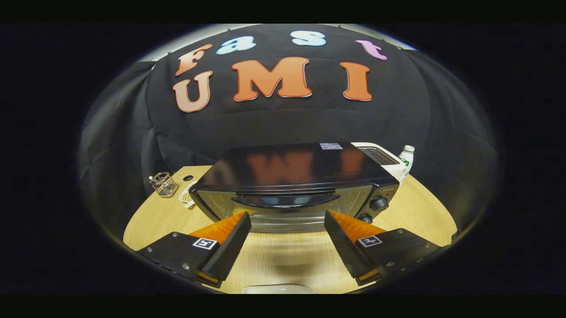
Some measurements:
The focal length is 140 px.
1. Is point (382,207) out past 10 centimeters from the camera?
yes
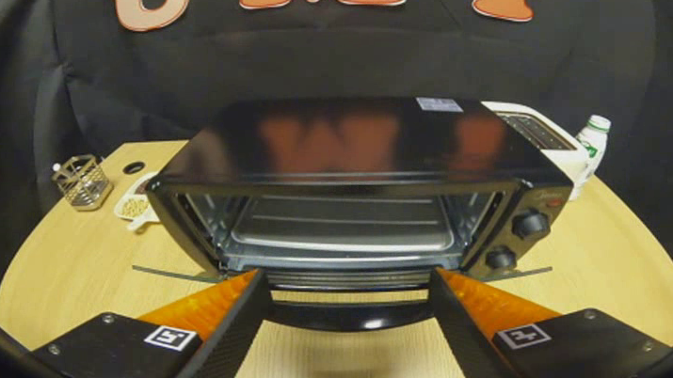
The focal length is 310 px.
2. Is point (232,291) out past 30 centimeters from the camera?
no
